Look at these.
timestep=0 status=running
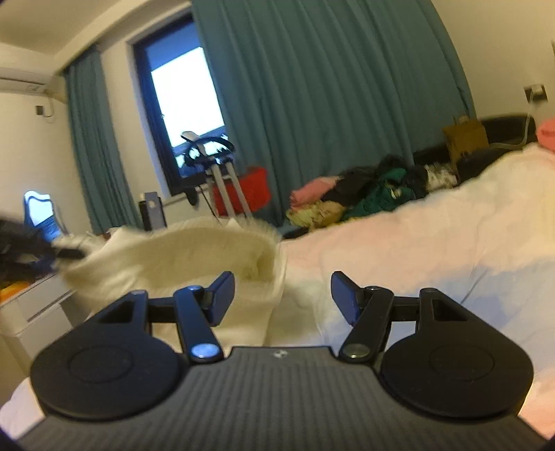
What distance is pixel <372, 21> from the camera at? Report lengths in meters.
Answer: 1.30
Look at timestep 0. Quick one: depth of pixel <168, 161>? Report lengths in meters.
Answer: 1.95
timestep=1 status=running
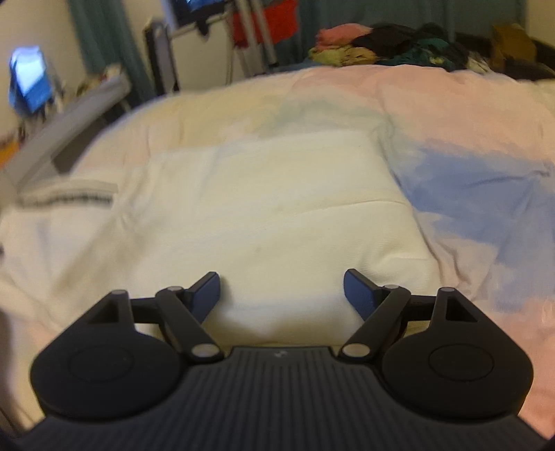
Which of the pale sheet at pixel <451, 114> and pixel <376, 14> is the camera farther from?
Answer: pixel <376, 14>
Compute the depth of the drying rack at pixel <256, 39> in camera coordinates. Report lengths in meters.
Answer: 0.93
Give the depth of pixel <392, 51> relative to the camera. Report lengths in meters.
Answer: 0.87
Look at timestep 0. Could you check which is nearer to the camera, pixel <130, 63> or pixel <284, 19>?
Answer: pixel <284, 19>
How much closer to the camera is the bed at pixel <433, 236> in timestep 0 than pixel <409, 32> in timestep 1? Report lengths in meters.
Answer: 0.46
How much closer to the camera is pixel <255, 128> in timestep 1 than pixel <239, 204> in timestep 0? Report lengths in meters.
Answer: 0.94
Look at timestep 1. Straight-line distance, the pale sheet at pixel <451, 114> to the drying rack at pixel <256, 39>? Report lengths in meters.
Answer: 0.99
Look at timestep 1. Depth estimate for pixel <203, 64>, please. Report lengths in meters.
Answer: 1.49
